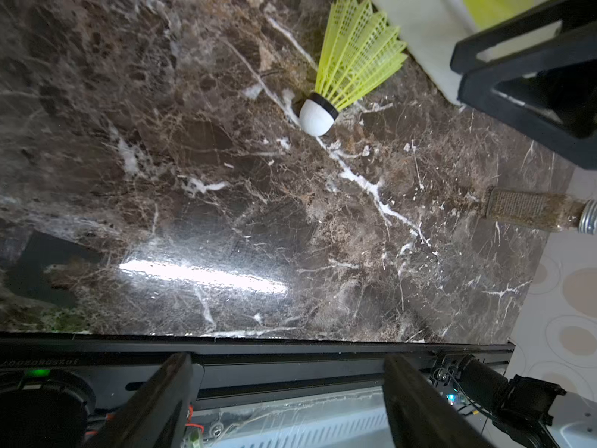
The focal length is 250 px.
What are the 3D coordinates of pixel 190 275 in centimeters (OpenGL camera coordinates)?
(-8.1, -3.6, -18.3)

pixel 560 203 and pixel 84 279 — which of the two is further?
pixel 560 203

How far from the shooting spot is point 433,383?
0.435m

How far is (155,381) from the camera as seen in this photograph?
0.075m

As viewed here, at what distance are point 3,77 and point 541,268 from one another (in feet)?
3.191

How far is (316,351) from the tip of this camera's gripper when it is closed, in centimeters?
19.9

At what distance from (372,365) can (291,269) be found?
0.664 ft

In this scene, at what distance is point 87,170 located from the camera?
138 mm

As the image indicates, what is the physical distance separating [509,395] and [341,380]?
309mm

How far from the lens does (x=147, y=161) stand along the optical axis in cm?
15.3

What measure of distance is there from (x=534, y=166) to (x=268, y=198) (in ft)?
1.823

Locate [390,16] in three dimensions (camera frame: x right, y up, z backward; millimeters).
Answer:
(77, 164, -216)

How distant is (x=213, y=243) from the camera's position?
0.187 m

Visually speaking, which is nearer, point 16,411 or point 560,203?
point 16,411

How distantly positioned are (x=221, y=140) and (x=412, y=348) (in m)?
0.388

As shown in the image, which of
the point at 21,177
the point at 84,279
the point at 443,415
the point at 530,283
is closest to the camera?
the point at 443,415

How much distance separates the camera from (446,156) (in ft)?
1.079

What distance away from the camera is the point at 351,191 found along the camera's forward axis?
0.253m

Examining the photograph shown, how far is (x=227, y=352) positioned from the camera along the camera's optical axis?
0.212 meters

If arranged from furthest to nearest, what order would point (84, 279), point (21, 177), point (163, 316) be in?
point (163, 316) → point (84, 279) → point (21, 177)

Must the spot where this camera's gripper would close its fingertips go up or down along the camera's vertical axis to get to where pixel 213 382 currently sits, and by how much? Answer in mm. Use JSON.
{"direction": "down", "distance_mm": 77}

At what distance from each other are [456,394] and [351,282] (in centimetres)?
41.0

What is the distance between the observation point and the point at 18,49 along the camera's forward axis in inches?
4.47

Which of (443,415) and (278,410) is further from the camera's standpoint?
(278,410)

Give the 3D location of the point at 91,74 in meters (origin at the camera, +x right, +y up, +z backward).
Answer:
(-0.113, 0.076, -0.130)

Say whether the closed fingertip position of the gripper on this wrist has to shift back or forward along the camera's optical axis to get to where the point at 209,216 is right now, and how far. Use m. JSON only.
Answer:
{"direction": "forward", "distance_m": 0.086}

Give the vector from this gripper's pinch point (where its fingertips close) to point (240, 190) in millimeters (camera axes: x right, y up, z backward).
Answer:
(-40, 74, -95)
